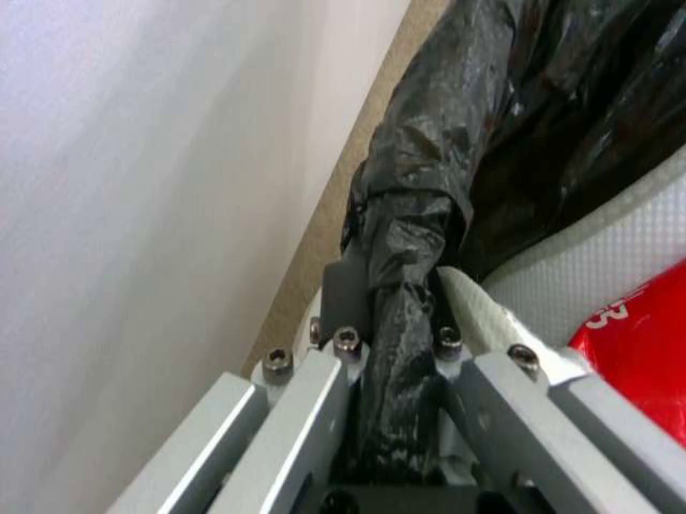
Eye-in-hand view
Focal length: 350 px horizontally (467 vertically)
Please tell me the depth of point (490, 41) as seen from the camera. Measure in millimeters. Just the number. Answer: 129
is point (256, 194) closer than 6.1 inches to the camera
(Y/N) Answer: N.
